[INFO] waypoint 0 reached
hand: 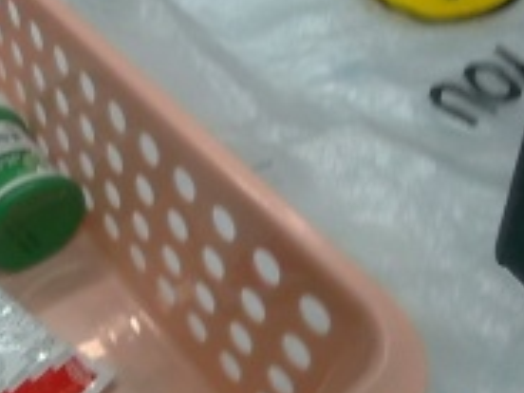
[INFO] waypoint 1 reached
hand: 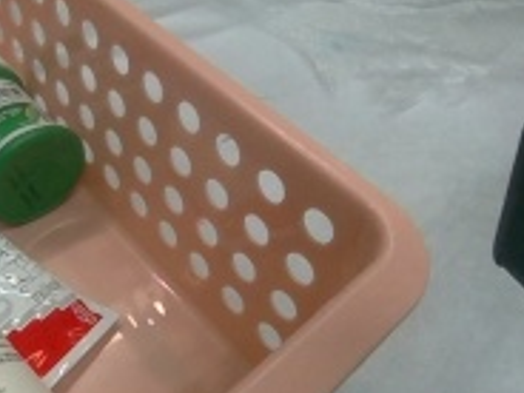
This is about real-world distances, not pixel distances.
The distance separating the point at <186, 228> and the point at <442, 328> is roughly 95 mm.
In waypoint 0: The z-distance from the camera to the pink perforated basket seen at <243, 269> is 150 mm.
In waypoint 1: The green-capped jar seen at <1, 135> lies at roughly 186 mm from the camera.
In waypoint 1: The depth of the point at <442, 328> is 218 mm.
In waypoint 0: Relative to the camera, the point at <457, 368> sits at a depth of 215 mm.
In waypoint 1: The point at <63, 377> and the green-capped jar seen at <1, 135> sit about 77 mm from each other.
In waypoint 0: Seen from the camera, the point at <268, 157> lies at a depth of 265 mm.
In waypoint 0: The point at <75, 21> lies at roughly 169 mm from the camera.
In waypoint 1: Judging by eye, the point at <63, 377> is 173 mm from the camera.
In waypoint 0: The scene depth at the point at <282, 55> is 310 mm.
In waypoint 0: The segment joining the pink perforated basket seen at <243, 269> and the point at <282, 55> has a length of 183 mm.
